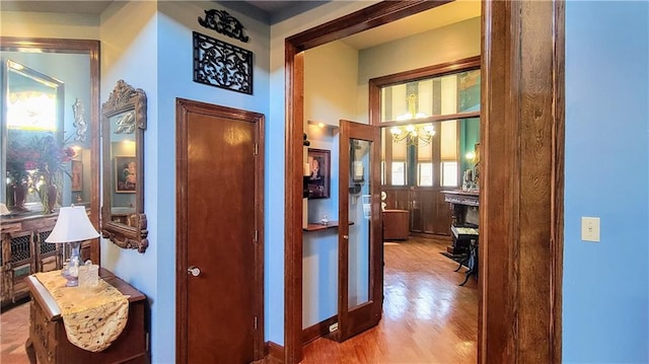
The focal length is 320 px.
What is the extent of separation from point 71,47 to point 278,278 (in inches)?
106

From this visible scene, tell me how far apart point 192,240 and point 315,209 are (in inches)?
51.6

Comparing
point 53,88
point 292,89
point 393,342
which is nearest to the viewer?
point 292,89

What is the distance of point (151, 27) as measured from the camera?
2.20m

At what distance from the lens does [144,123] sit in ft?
7.31

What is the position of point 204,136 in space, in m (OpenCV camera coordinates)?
(-0.89, -0.34, 2.40)

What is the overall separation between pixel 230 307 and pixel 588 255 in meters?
2.39

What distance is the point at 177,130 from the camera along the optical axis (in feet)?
7.38

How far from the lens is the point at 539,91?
1.84 m

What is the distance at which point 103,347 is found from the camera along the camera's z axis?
75.4 inches

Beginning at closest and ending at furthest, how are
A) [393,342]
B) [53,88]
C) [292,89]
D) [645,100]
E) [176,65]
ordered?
[645,100]
[176,65]
[292,89]
[393,342]
[53,88]

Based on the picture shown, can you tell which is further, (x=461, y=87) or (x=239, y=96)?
(x=461, y=87)

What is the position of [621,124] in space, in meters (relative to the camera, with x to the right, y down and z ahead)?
(1.51, -0.29, 1.65)

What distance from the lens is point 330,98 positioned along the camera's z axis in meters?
3.42

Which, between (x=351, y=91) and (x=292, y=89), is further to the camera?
(x=351, y=91)

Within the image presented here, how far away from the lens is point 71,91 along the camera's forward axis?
3.75 meters

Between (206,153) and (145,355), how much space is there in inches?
56.0

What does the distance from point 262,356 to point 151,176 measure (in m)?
1.74

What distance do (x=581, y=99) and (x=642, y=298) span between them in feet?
3.44

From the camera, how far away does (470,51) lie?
3150 millimetres

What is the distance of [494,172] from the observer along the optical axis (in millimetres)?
1852

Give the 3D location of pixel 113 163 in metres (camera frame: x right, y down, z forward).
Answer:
(-1.71, -0.15, 2.62)

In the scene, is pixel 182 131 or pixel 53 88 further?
pixel 53 88
